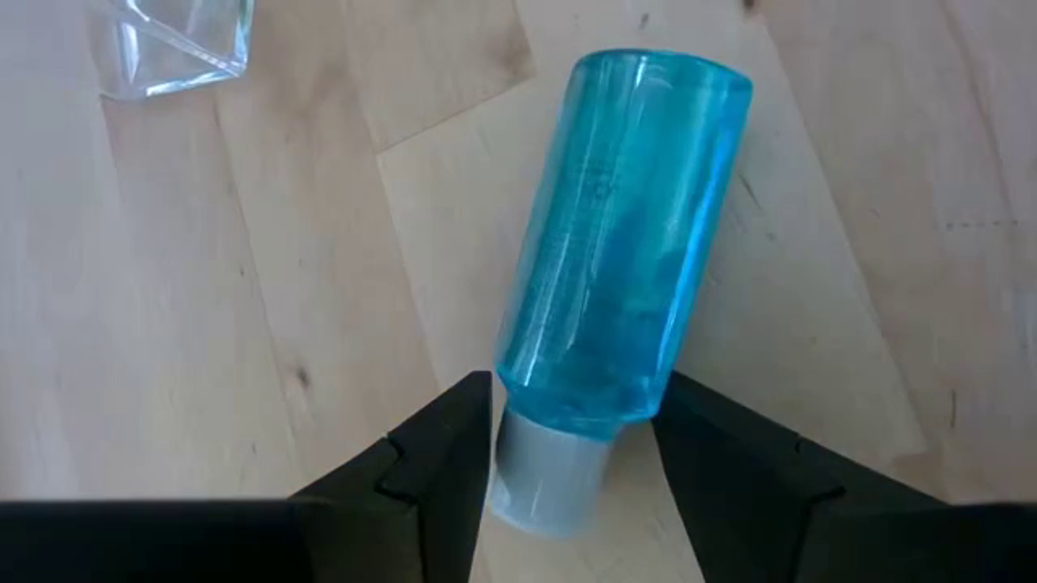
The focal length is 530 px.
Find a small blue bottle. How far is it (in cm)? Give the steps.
Pixel: (639, 164)
Edges: (536, 531), (670, 52)
Size in pixels = √((670 - 536)² + (531 - 52)²) = 497 px
Real size ≈ 8.9 cm
Distance = focal length × real size / size in pixels = 530 × 8.9 / 497 = 9.5 cm
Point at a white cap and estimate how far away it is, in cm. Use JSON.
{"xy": [553, 462], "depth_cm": 9.7}
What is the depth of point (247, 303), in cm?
14.4
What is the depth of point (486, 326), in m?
0.120
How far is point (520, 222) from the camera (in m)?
0.117
